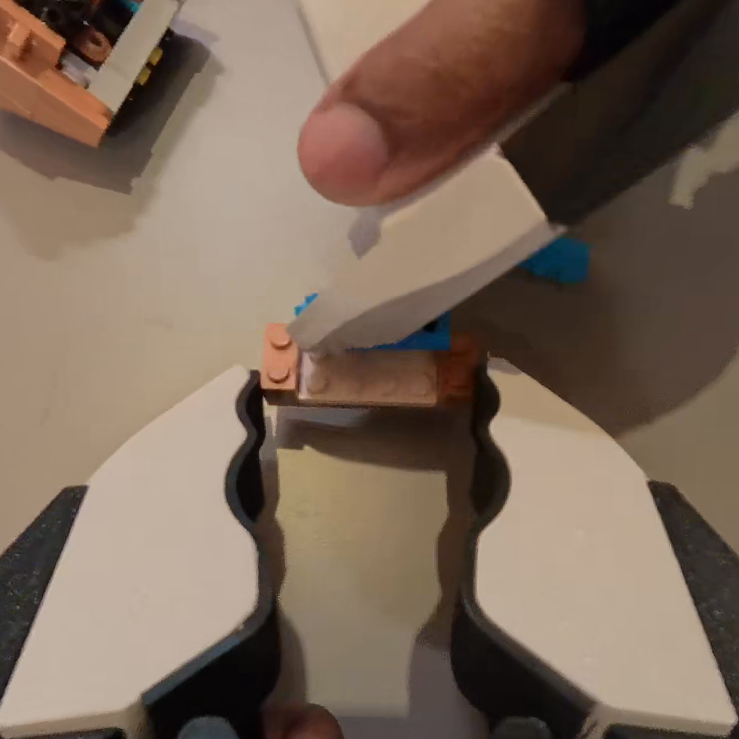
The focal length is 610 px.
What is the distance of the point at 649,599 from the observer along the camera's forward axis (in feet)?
0.235

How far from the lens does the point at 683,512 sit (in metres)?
0.085

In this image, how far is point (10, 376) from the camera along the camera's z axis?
160mm

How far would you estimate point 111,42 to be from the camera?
0.175 meters

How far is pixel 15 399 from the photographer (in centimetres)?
15.8

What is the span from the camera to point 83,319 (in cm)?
16.8

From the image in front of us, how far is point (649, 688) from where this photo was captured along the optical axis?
0.202 feet

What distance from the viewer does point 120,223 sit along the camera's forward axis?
17.9cm
